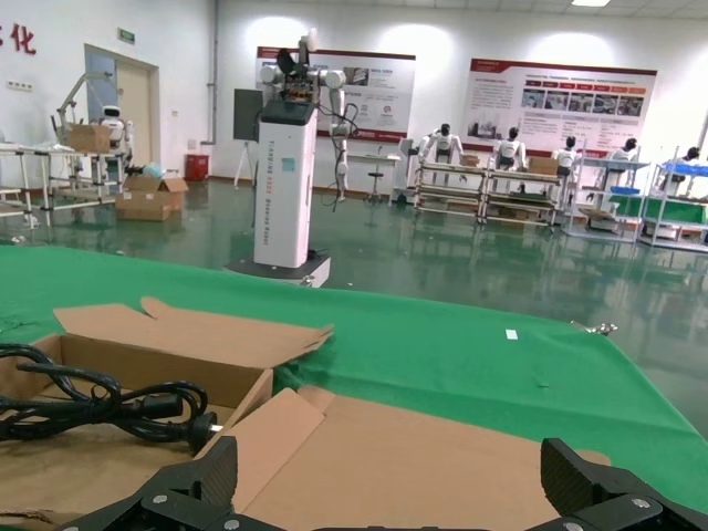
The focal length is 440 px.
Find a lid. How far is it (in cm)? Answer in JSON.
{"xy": [273, 337], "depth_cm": 59.9}
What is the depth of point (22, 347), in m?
0.405
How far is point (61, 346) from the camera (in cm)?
46.8
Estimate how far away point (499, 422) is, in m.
0.468
